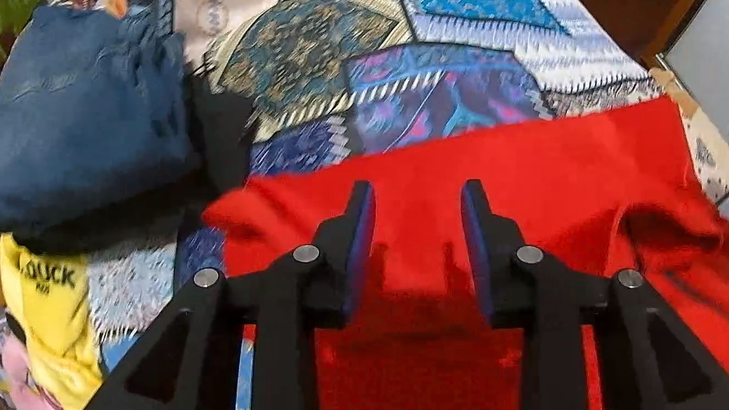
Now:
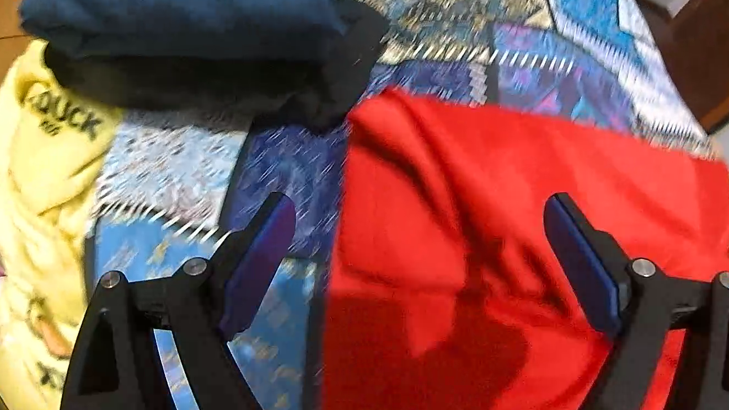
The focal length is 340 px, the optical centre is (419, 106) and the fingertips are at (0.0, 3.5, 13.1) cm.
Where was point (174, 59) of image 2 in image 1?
[95, 210]
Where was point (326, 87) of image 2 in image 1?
[214, 186]
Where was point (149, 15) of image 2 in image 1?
[57, 196]
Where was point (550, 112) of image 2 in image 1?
[418, 139]
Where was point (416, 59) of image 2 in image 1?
[282, 130]
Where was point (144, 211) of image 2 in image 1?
[124, 332]
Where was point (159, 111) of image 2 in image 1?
[111, 246]
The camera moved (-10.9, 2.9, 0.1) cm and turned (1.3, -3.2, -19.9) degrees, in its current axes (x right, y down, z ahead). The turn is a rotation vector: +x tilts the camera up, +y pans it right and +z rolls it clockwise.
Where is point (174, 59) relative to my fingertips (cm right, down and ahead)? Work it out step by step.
In image 1: (95, 210)
Lens distortion: too large to triangulate
Depth ≈ 18.5 cm
Right of the camera ≈ -16.7 cm
Down from the camera ≈ -3.2 cm
Offset = (right, down, depth) - fingertips = (-16.7, -3.2, 18.5) - (0.0, 3.5, 13.1) = (-16.7, -6.7, 5.4) cm
Between the fingers? no
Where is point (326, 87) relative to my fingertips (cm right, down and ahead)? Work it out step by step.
In image 1: (214, 186)
Lens distortion: too large to triangulate
Depth ≈ 26.4 cm
Right of the camera ≈ -7.5 cm
Down from the camera ≈ -1.5 cm
Offset = (right, down, depth) - fingertips = (-7.5, -1.5, 26.4) - (0.0, 3.5, 13.1) = (-7.5, -5.0, 13.3) cm
Between the fingers? no
